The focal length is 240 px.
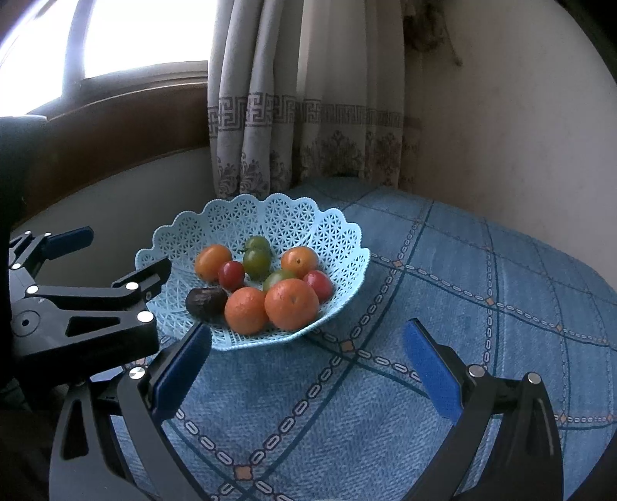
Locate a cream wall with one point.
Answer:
[501, 135]

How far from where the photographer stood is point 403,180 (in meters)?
1.041

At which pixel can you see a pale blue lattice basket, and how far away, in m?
(247, 216), 0.292 m

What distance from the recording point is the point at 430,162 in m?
0.955

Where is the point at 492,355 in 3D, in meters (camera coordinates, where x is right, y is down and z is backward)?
(0.177, 0.096, -0.159)

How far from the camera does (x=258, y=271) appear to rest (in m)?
0.233

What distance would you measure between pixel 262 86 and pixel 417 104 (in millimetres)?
933

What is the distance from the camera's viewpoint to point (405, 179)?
104.0 cm

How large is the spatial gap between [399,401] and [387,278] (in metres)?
0.139

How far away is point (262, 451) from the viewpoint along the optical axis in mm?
110

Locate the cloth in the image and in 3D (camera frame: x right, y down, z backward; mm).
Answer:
[482, 289], at (215, 43, -230)

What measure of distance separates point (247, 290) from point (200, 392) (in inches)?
3.54

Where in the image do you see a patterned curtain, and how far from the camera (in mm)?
[293, 116], 357 mm

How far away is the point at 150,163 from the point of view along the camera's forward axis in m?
0.280

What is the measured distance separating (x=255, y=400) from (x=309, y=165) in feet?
1.431

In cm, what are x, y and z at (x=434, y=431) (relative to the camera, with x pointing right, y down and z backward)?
(9.1, 12.7, -11.6)

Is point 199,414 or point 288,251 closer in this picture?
point 199,414

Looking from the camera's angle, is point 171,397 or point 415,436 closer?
point 171,397

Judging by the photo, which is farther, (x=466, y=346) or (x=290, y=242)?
(x=290, y=242)

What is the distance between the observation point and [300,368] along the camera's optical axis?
165 mm

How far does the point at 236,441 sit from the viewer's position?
114 mm
